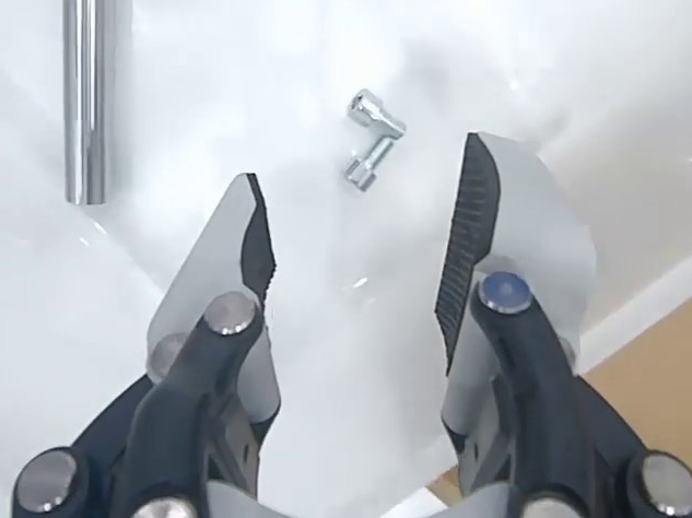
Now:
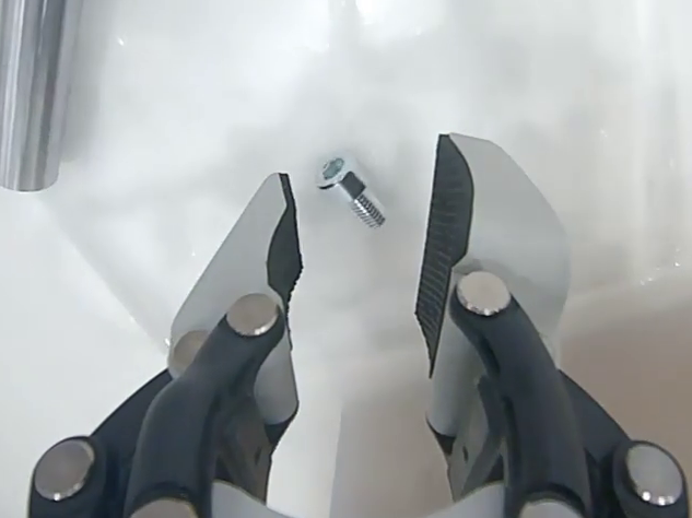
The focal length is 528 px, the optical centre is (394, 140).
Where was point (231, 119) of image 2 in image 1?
[227, 119]
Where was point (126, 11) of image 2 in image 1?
[142, 65]
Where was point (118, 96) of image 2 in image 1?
[147, 128]
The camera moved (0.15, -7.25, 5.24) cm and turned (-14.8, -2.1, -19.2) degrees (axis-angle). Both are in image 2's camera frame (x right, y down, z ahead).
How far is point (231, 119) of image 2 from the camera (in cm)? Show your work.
Match in image 1: (227, 119)
Lens distortion: small
Without the rotation = (227, 119) rotated by (14.8, 2.1, 19.2) degrees = (279, -73)
Disparity in y = -73 - 119 = -192 px
Pixels from centre = -73 - 140 = -213 px
Depth = (focal length * move down - pixels from centre * move ahead) / disparity = (528 * (-7.25) - (-213) * 5.24) / (-192) = (-3828 - (-1116.12)) / (-192) = -2711.88 / (-192) = 14.1 cm
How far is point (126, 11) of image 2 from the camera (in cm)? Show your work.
Match in image 1: (142, 65)
Lens distortion: small
Without the rotation = (142, 65) rotated by (14.8, 2.1, 19.2) degrees = (208, -163)
Disparity in y = -163 - 11 = -174 px
Pixels from centre = -163 - 140 = -303 px
Depth = (focal length * move down - pixels from centre * move ahead) / disparity = (528 * (-7.25) - (-303) * 5.24) / (-174) = (-3828 - (-1587.72)) / (-174) = -2240.28 / (-174) = 12.9 cm
